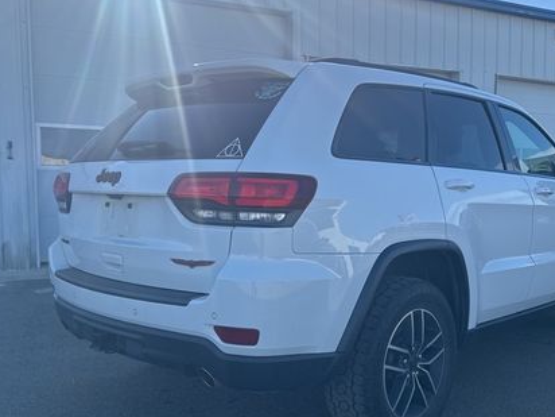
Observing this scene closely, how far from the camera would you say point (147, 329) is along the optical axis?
3140 mm

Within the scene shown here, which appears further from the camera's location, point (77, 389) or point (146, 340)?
point (77, 389)

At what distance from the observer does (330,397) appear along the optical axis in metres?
3.34

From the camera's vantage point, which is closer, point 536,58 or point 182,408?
point 182,408

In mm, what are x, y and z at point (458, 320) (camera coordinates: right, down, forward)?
(1070, 661, 3967)

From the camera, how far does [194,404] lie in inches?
163

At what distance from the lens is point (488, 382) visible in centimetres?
463

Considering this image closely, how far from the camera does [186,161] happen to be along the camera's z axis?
3126 mm

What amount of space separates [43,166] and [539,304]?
696cm

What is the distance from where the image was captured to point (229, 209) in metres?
2.92

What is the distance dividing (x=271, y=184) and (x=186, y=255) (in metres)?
0.51

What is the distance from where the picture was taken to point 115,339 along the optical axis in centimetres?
335

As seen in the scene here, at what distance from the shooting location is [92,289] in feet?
11.4

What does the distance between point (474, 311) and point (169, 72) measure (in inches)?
88.3

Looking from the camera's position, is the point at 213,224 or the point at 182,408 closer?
the point at 213,224

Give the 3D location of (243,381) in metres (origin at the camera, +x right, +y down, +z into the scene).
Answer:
(-0.15, 0.75, 2.91)

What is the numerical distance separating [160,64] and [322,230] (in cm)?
769

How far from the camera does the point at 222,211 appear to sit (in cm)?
294

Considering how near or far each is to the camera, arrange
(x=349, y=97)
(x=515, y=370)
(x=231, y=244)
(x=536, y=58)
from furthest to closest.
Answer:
(x=536, y=58) > (x=515, y=370) > (x=349, y=97) > (x=231, y=244)

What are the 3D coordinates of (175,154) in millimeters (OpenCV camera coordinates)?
(-485, -256, 3260)

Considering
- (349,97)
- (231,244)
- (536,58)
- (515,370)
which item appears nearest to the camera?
(231,244)

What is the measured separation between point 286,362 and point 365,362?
0.48 meters

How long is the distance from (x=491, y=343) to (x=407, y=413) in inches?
96.7
